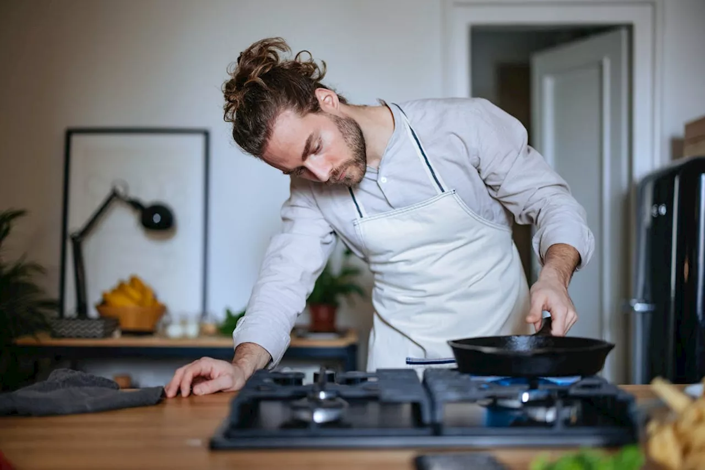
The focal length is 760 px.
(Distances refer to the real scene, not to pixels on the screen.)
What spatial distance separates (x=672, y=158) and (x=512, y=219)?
6.42 ft

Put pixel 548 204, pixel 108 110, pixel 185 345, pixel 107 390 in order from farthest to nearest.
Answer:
pixel 108 110
pixel 185 345
pixel 548 204
pixel 107 390

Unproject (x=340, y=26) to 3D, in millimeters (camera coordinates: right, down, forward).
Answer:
(-57, -1008, 3682)

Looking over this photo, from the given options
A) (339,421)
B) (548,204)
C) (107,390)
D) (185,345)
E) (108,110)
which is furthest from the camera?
(108,110)

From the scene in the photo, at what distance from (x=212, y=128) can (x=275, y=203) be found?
0.47 metres

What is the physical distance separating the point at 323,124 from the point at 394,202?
0.30 m

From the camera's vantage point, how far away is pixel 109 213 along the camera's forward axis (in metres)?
3.65

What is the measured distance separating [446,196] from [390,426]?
0.89m

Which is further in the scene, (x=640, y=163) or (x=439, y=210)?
(x=640, y=163)

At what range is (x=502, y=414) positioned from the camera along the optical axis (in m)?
1.11

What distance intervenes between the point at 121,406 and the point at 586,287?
9.99 feet

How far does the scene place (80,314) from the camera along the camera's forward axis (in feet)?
11.4

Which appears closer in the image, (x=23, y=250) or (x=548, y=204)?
(x=548, y=204)

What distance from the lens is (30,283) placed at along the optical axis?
11.8 feet

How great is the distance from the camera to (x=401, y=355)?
1.93 meters

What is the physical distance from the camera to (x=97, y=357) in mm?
3131

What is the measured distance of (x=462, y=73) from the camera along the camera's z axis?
143 inches

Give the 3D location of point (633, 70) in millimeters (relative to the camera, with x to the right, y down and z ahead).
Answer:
(1346, -790, 3656)

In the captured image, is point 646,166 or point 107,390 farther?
point 646,166

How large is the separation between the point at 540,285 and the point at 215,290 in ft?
8.35

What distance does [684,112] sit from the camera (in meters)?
3.62

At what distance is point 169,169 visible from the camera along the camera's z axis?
366cm

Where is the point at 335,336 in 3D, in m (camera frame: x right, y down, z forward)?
(-0.07, 0.43, 3.25)
